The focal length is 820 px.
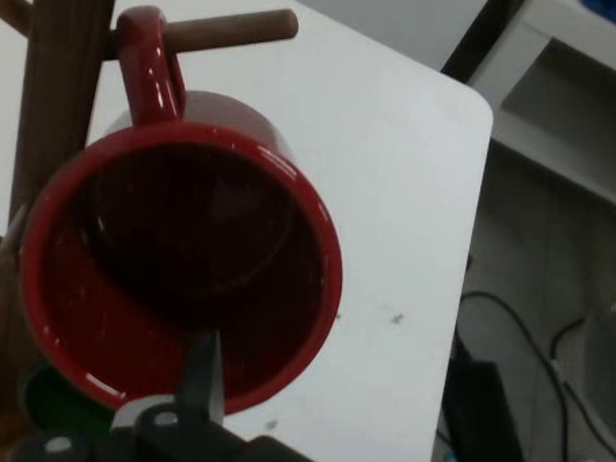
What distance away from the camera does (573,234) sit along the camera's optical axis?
154.3 cm

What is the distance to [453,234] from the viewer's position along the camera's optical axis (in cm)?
64.7

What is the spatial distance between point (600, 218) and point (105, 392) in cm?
147.8

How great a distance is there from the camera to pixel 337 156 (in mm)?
648

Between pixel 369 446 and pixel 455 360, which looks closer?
pixel 369 446

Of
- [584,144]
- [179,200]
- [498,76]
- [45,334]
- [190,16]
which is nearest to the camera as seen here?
[45,334]

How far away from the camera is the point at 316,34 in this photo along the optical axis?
0.725 meters

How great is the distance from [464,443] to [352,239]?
655 millimetres

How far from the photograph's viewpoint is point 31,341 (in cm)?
36.9

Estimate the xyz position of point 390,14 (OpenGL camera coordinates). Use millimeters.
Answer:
(116, 309, -1189)

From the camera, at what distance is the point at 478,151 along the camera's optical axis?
0.718 meters

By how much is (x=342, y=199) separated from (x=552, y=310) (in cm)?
89.6

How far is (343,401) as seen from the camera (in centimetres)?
52.3

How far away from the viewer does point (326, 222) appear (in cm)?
24.3

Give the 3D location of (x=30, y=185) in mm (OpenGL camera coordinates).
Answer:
(-97, 16, -283)

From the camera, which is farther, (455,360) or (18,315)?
(455,360)

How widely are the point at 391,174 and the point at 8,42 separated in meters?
0.304

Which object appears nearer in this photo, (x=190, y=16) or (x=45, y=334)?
(x=45, y=334)

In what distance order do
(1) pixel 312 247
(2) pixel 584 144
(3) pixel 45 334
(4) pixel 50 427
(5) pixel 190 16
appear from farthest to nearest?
(2) pixel 584 144
(5) pixel 190 16
(4) pixel 50 427
(1) pixel 312 247
(3) pixel 45 334

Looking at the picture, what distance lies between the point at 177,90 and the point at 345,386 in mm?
314

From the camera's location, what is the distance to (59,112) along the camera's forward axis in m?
0.257

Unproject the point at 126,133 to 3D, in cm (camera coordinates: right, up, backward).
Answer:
(-5.1, 2.7, -22.9)

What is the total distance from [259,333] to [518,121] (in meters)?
1.125
